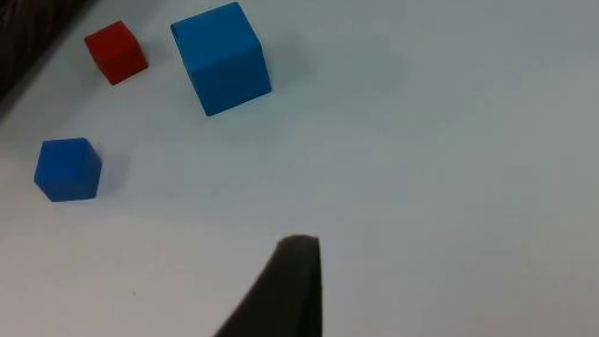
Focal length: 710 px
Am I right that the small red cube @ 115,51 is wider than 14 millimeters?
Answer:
yes
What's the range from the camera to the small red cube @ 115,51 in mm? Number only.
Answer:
505
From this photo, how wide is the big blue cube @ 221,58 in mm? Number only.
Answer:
50
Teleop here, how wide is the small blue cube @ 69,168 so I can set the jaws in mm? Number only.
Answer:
40
